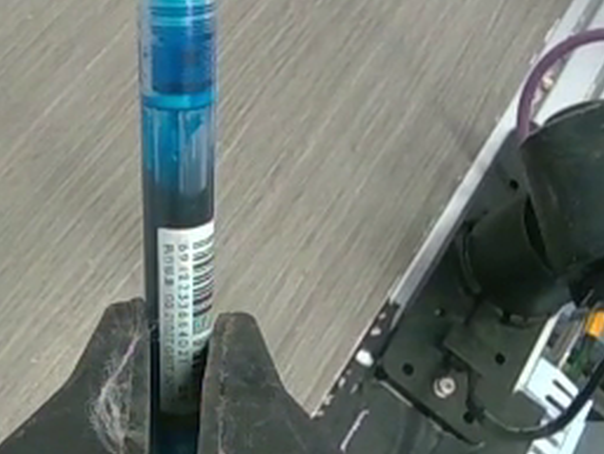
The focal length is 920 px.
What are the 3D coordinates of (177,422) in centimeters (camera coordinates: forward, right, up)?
(13.0, -1.8, -2.8)

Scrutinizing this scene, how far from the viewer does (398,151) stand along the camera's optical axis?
0.544m

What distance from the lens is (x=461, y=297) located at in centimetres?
51.4

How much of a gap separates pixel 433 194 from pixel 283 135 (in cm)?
9.5

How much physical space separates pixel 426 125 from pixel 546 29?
0.134 metres

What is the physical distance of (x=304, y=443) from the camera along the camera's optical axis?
0.308 ft

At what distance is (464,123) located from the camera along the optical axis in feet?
1.876

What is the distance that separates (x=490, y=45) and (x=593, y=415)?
0.770 ft

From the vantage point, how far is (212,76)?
0.376 ft

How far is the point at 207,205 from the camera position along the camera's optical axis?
120 millimetres

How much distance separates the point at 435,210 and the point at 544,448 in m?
0.140

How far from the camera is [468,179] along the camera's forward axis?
1.830 feet

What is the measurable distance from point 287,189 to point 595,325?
0.661 feet

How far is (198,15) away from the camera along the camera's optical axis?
0.109 meters

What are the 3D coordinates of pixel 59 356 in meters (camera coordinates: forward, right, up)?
(0.419, -0.113, -0.060)

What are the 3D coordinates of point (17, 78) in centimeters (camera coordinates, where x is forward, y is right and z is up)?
(46.0, -14.7, 7.7)

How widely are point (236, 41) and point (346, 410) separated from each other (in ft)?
0.701

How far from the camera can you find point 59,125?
0.461m
